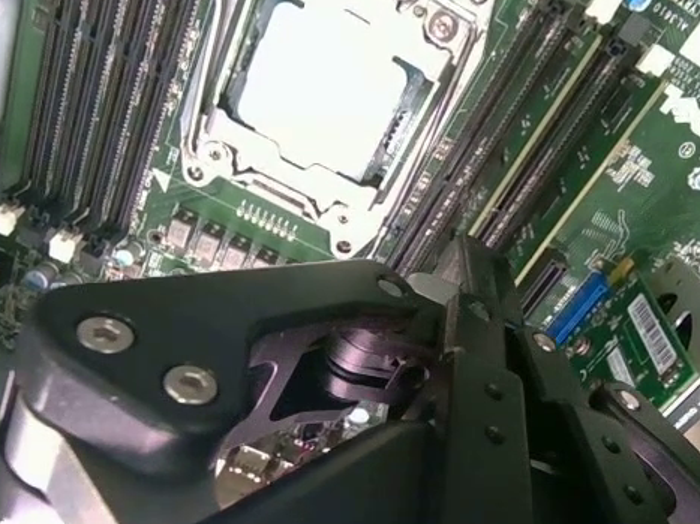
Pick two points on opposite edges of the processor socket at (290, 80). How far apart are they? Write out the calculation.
True span ≈ 7.8 cm
Opposite edges: (198, 54), (442, 125)
Span in pixels = √((442 - 198)² + (125 - 54)²) = 254 px
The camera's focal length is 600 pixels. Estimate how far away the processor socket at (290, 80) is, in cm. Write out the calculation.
Depth = focal length · true span / span in pixels = 600 · 7.8 / 254 = 18.4 cm
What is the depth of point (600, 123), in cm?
17.7
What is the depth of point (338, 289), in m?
0.108
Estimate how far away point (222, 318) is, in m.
0.086
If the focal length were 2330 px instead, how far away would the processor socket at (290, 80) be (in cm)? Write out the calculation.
Depth = focal length · true span / span in pixels = 2330 · 7.8 / 254 = 71.6 cm
